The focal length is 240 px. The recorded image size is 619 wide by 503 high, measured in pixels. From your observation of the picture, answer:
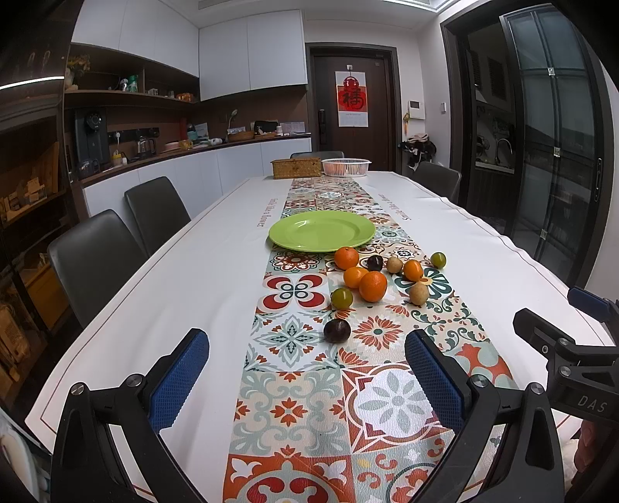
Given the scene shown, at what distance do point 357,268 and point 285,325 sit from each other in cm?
12.8

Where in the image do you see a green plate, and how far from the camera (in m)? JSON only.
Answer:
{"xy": [322, 234], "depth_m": 0.498}

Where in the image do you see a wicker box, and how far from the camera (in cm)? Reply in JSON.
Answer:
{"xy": [296, 168], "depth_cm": 116.5}

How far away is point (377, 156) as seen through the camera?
241.9cm

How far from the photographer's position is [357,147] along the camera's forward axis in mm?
2377

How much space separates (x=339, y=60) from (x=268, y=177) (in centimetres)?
191.2

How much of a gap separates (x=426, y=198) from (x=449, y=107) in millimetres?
1575

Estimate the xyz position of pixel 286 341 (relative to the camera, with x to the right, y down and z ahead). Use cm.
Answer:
(-2.2, 8.8, 25.7)

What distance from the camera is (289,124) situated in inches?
81.05

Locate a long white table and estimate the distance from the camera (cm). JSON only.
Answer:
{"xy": [201, 279], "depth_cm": 38.2}

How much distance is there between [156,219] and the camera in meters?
0.989

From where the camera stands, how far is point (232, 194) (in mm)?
974

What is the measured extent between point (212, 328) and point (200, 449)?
159 mm

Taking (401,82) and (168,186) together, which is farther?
(401,82)

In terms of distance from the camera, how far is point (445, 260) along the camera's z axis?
0.350m

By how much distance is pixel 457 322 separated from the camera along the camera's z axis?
0.833 ft

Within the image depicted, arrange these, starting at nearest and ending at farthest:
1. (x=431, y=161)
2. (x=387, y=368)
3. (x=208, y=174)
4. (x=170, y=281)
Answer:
(x=387, y=368) → (x=170, y=281) → (x=208, y=174) → (x=431, y=161)

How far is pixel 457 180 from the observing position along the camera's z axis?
71.4cm

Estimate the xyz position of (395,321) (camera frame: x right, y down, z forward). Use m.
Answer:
(0.108, 0.071, 0.269)

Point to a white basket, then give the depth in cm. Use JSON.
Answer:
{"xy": [346, 167], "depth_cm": 112.5}

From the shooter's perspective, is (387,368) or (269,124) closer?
(387,368)
